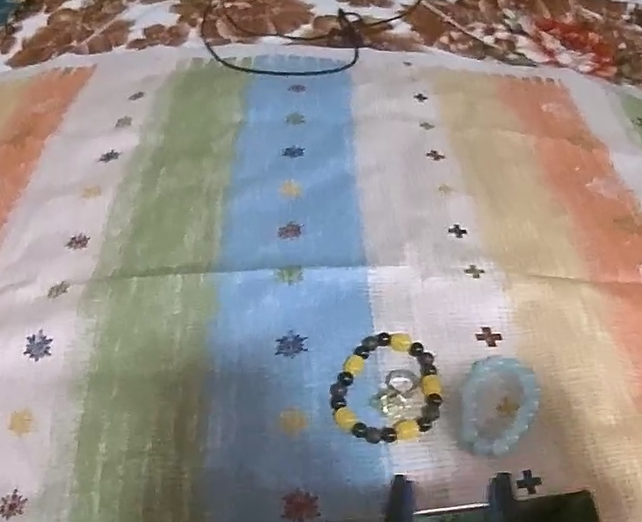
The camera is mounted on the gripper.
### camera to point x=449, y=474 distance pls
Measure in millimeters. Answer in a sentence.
Looking through the camera, point x=449, y=474 is about 300mm away.

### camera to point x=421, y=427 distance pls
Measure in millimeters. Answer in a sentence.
Looking through the camera, point x=421, y=427 is about 320mm away.

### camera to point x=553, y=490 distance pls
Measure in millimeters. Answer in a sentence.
Looking through the camera, point x=553, y=490 is about 289mm away.

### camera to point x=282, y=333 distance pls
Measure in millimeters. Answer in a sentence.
Looking through the camera, point x=282, y=333 is about 374mm away.

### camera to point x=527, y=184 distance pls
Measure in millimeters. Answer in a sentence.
Looking through the camera, point x=527, y=184 is about 512mm away.

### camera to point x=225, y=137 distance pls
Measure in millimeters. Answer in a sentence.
Looking through the camera, point x=225, y=137 is about 540mm away.

